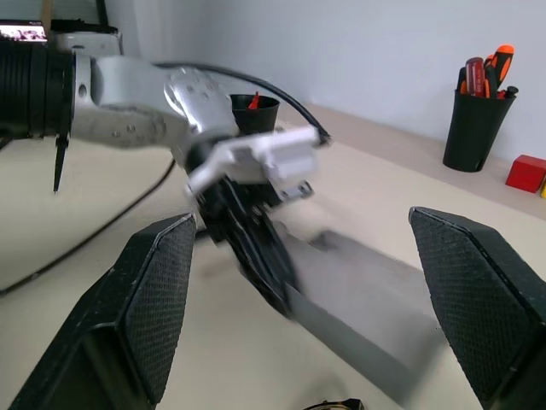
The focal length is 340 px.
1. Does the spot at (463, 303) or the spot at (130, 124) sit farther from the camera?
the spot at (130, 124)
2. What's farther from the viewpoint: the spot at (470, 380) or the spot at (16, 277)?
the spot at (16, 277)
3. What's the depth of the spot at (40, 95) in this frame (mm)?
221 mm
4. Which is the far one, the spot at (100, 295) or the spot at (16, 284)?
the spot at (16, 284)
